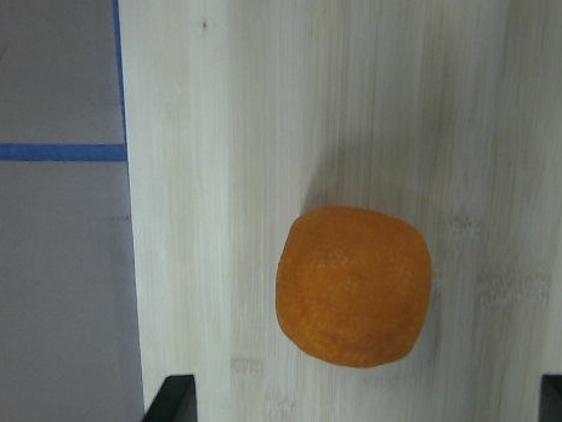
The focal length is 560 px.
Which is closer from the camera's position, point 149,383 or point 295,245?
point 295,245

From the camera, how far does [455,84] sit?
0.267 meters

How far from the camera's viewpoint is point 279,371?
12.94 inches

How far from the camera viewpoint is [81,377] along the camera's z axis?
36.3cm

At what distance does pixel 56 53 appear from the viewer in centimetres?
30.3

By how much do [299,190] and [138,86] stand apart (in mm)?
98

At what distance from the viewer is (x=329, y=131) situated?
0.928ft

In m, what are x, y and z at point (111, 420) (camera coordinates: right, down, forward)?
(-0.107, 0.132, 0.370)

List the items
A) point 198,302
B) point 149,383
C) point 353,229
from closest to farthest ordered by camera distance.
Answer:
1. point 353,229
2. point 198,302
3. point 149,383

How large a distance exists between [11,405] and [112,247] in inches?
5.35

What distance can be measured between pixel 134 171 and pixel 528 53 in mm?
209

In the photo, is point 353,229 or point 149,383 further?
point 149,383

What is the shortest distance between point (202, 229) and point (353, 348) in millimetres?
112

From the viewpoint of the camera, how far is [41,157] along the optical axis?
1.056 ft

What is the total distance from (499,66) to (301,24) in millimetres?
98

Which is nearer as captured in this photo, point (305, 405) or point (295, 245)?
point (295, 245)

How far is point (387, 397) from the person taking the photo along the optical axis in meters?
0.323

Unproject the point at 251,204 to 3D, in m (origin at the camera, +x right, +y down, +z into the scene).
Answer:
(-0.015, -0.004, 0.301)

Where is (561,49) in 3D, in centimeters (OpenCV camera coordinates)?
(13.3, -7.7, 25.6)

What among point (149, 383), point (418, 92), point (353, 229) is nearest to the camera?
point (353, 229)

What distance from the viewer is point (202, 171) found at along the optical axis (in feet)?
0.984

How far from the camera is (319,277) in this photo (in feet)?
0.780
